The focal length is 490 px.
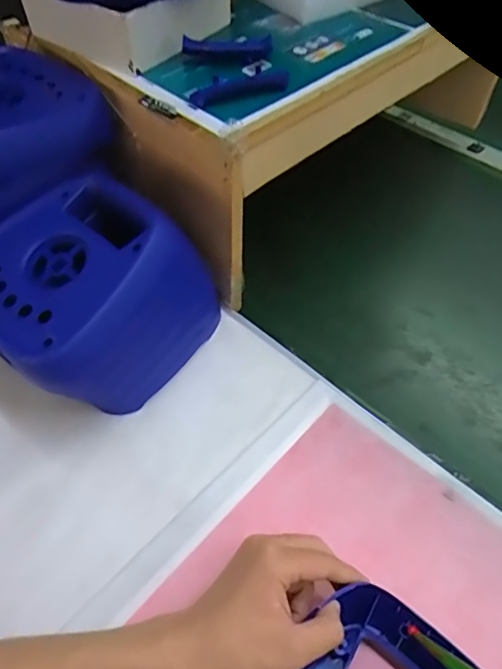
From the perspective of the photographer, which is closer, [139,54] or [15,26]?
[139,54]

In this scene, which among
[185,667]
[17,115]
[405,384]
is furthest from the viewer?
[405,384]

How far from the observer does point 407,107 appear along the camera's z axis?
87.8cm

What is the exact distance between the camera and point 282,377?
19.69 inches

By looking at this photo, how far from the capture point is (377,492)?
1.390 feet

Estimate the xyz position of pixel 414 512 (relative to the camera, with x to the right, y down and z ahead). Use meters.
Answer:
(0.138, 0.150, 0.417)

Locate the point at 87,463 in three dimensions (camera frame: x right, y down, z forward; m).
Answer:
(-0.142, 0.112, 0.432)

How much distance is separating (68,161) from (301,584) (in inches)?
16.01

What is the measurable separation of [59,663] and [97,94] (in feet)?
1.519

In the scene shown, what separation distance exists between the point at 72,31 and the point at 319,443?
1.504 ft

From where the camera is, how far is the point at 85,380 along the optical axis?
39.6 centimetres

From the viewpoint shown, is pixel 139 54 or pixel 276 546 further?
pixel 139 54

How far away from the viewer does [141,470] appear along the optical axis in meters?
0.427

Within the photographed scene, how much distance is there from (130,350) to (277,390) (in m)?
0.151

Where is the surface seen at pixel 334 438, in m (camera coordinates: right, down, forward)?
(0.076, 0.096, 0.454)

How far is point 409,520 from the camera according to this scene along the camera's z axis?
1.359ft

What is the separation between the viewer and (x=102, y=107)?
479 mm

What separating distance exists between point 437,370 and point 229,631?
1.107 feet

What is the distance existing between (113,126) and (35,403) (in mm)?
282

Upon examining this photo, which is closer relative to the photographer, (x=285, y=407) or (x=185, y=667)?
(x=185, y=667)

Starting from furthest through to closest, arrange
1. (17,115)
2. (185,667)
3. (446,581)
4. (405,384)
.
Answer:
(405,384)
(17,115)
(446,581)
(185,667)

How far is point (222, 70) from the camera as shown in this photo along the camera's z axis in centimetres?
47.4

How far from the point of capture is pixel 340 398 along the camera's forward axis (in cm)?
48.3
